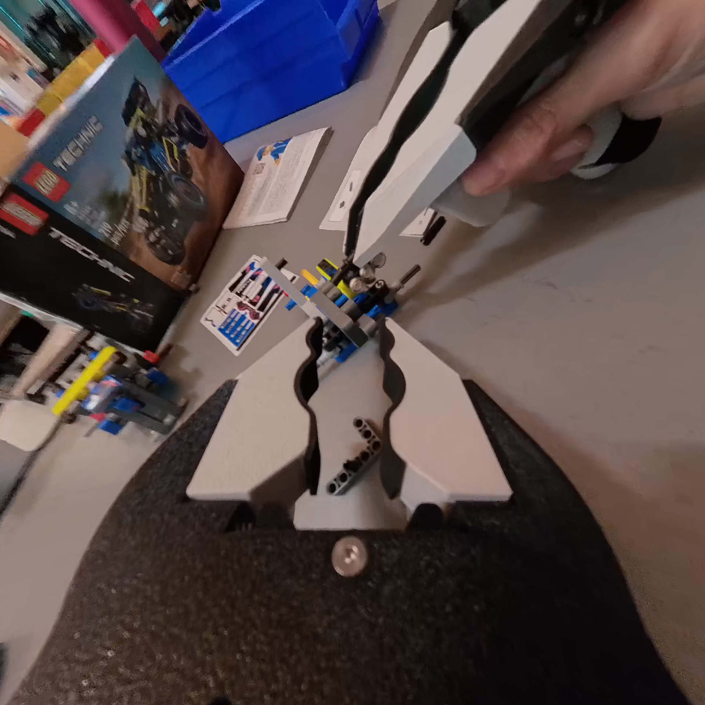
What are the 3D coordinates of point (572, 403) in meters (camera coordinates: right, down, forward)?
(0.098, 0.023, 0.131)

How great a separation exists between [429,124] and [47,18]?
2628mm

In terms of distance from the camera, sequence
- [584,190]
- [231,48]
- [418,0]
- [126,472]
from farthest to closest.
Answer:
[418,0]
[231,48]
[126,472]
[584,190]

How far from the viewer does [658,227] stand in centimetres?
14.7

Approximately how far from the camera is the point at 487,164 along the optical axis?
11.6 centimetres

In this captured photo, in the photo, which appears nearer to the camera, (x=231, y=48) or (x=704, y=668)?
(x=704, y=668)

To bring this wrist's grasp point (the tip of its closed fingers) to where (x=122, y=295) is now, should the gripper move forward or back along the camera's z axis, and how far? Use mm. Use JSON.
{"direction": "forward", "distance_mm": 108}

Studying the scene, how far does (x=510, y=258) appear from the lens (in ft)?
0.572

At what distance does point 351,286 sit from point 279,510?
11.0 centimetres

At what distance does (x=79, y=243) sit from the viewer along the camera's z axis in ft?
0.766

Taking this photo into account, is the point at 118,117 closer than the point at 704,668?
No

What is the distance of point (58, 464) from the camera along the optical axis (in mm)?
288

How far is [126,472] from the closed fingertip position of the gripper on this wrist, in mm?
233

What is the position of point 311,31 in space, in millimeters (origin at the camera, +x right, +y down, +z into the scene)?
(-44, -345, 318)

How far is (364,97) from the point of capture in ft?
1.112

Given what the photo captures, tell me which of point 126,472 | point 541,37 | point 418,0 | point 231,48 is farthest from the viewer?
point 418,0

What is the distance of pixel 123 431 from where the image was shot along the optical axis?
0.265 m

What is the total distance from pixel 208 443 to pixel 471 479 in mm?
63

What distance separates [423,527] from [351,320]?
11.3 cm

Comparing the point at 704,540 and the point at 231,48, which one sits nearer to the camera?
the point at 704,540

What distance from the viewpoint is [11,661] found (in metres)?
0.207

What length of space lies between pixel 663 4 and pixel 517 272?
0.099 meters

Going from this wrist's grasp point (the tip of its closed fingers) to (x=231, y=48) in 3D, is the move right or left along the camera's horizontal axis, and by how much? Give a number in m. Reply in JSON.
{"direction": "left", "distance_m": 0.142}

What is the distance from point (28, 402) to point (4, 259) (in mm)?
265

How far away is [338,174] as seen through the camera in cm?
29.4

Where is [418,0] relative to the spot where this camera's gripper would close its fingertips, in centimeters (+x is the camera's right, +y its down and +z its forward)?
(8.7, -44.9, 23.7)

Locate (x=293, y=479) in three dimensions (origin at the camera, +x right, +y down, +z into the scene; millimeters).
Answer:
(-14, 30, 69)
